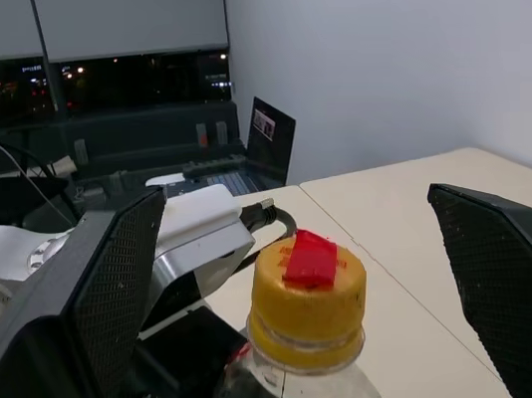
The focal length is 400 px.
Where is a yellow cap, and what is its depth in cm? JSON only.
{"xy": [308, 328], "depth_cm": 9.4}
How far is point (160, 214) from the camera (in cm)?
9.8
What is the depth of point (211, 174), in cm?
108.5
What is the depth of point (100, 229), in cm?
7.3
